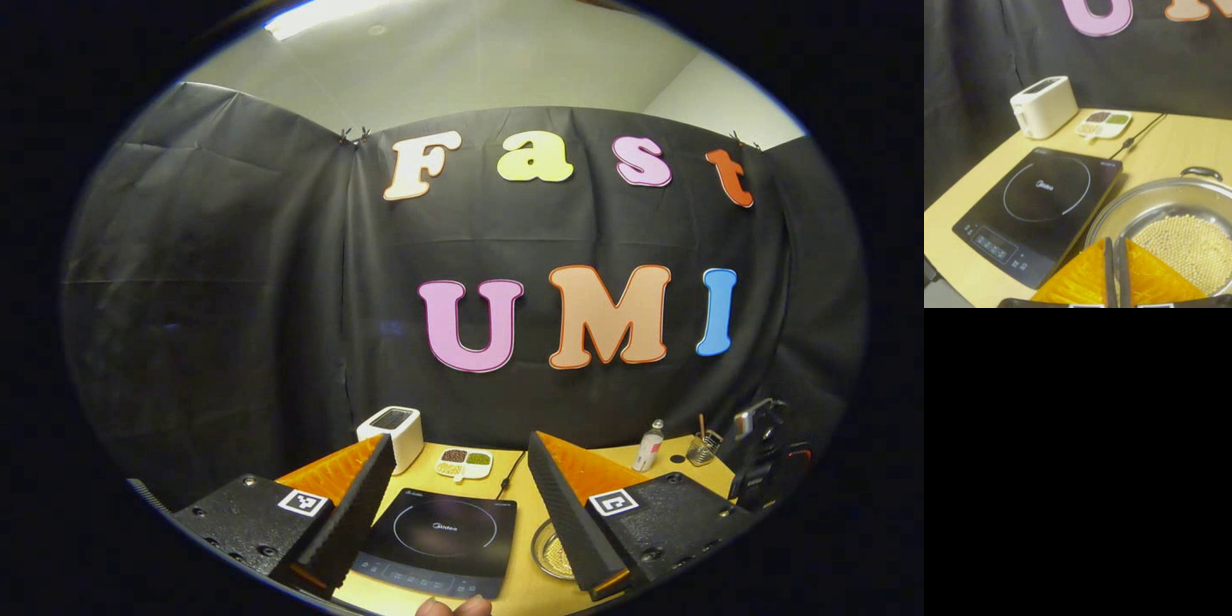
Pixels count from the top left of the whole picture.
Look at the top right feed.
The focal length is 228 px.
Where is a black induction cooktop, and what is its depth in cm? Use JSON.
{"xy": [1044, 199], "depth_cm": 42.3}
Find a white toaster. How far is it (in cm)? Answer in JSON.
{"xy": [1044, 106], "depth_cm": 67.5}
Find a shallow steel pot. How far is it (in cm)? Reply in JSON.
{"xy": [1224, 220], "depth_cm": 35.2}
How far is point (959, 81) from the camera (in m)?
0.695
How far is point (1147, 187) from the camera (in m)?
0.379
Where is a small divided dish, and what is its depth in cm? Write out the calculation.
Position in the image: (1101, 124)
Opposite edges: (1079, 124), (1128, 124)
Apparent span = 1128 - 1079 = 49 px
True span ≈ 16.6 cm
Distance from the camera = focal length · true span / apparent span = 228 · 16.6 / 49 = 77.2 cm
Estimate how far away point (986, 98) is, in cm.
80.3
